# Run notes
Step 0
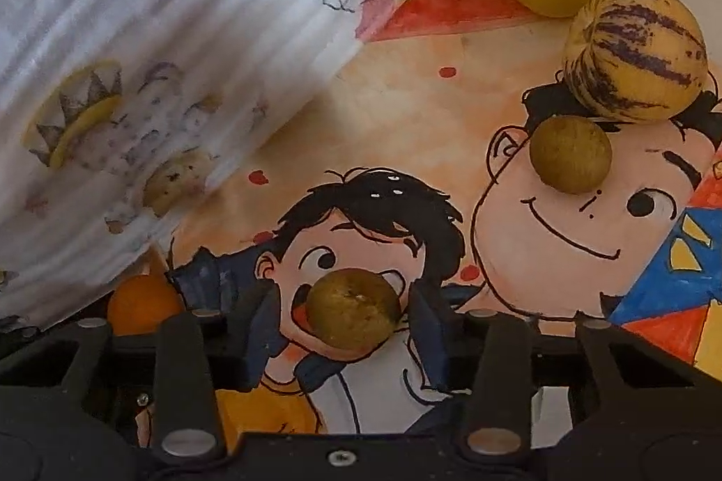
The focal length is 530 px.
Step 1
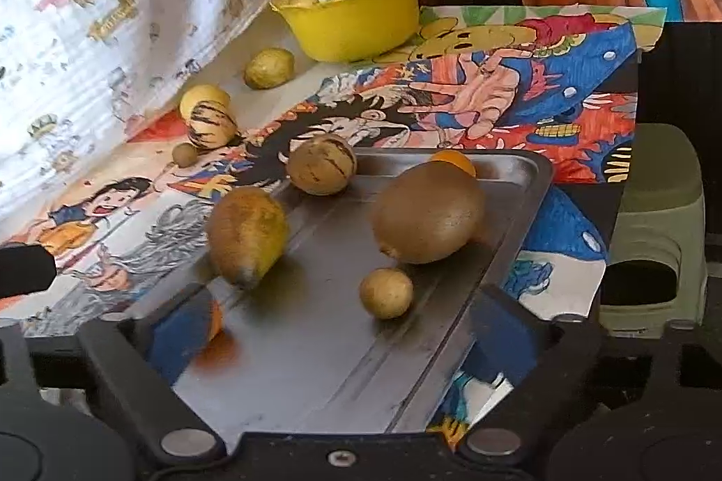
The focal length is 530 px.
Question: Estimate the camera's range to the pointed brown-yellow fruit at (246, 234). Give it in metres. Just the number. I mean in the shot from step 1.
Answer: 0.298

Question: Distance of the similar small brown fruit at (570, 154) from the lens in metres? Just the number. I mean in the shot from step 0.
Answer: 0.156

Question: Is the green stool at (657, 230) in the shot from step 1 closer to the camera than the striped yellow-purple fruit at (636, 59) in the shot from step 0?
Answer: No.

